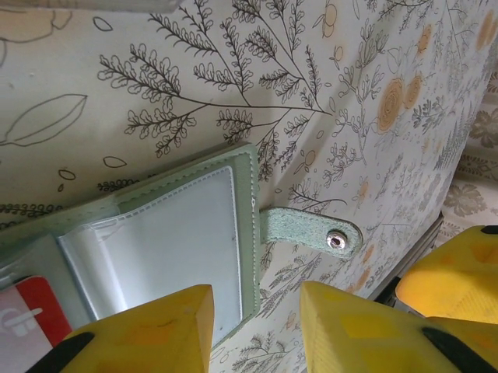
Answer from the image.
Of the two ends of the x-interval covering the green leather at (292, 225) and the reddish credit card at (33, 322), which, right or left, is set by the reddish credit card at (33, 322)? left
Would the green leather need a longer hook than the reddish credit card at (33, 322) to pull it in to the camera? yes
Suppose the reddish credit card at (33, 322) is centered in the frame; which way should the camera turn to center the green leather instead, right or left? right
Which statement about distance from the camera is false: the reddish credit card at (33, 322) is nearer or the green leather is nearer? the green leather is nearer
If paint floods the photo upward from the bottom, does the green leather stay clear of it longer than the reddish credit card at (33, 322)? yes
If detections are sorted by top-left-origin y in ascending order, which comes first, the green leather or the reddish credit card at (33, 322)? the green leather
